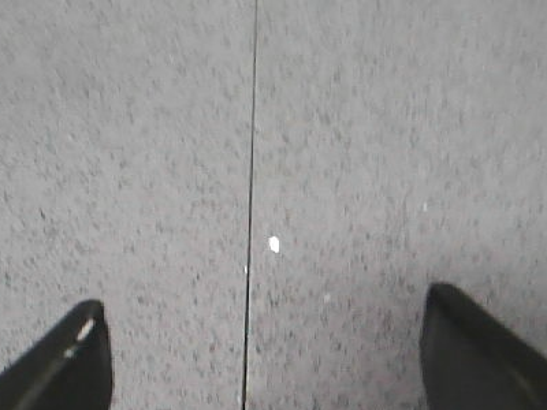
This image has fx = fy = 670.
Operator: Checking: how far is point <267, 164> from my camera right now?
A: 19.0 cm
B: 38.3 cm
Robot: B
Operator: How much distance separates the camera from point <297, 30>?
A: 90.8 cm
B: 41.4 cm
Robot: B
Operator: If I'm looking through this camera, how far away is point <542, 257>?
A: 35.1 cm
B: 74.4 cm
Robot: A
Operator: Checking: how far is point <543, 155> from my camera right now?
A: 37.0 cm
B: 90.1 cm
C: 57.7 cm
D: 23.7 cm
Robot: A
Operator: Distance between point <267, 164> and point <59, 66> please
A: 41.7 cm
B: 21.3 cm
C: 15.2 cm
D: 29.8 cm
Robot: C
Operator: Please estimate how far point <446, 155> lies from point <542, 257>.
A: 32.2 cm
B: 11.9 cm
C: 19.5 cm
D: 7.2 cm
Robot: D
